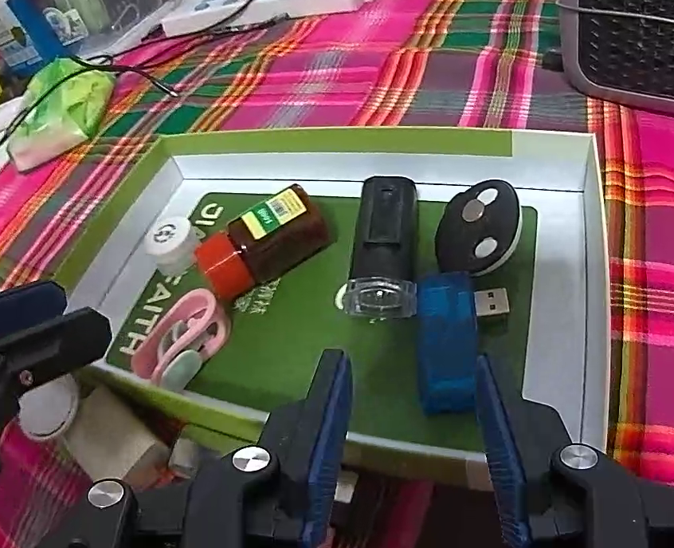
> Find the depth of pixel (427, 271). Use meters.
0.205 m
> Camera distance of pixel (233, 469) (meters)?
0.080 m
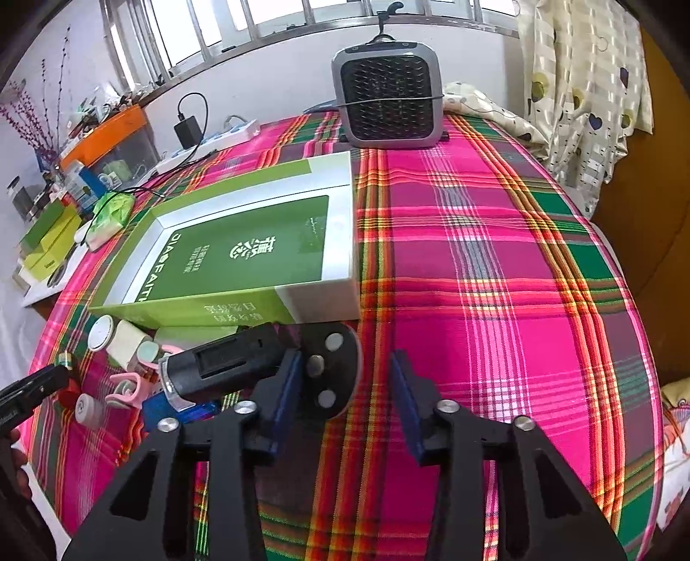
> Find the depth of pixel (414, 476). Use meters.
0.092 m
> Camera distance of pixel (224, 381) (meters)?
0.113 m
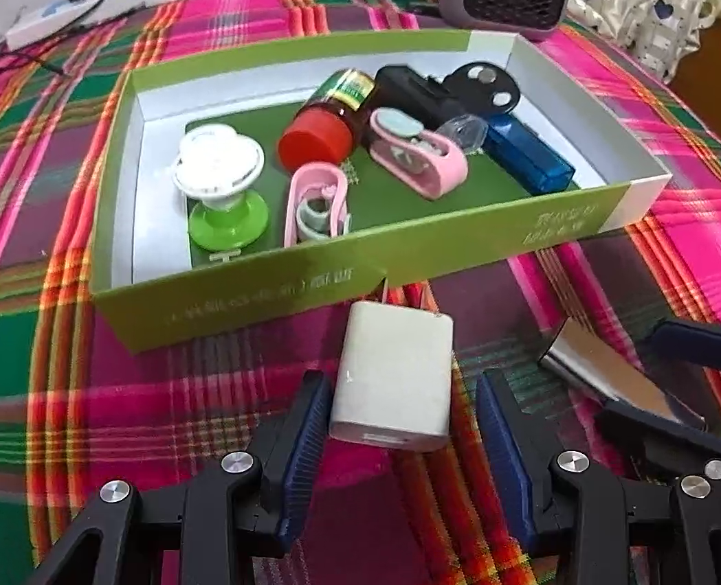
> Find the depth of pixel (438, 17). Use meters.
0.313 m
> Camera distance of pixel (95, 191) (meters)?
0.174 m
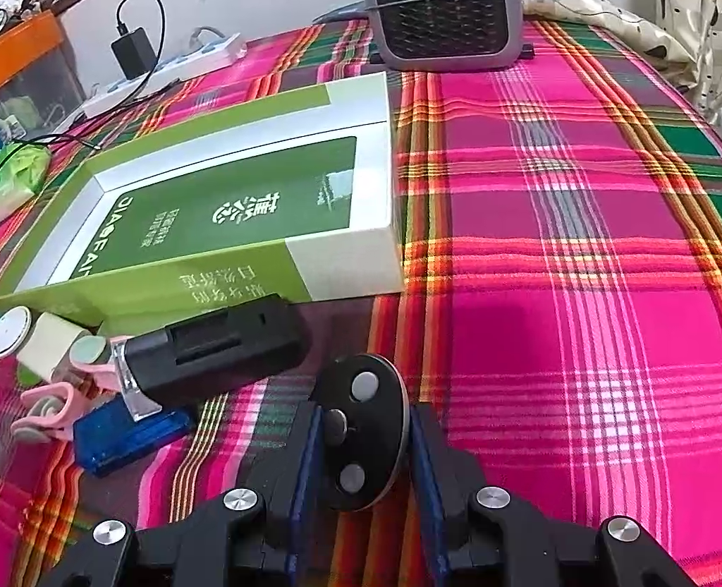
> Find the depth of pixel (379, 524). Use meters.
0.115 m
> Camera distance of pixel (584, 259) (meters)?
0.162 m
